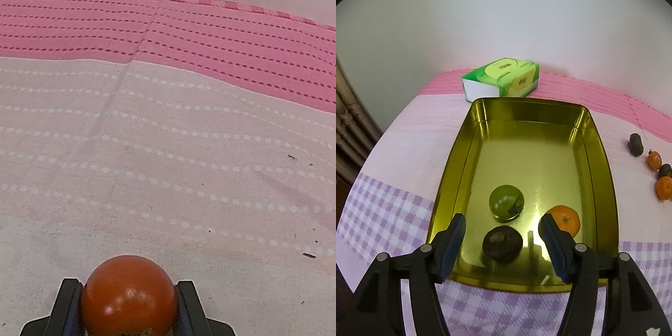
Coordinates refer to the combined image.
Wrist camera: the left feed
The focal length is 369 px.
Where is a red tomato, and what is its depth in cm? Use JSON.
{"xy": [127, 299], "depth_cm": 10.2}
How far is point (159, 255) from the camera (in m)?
0.141
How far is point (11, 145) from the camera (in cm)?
18.1
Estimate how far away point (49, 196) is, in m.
0.160
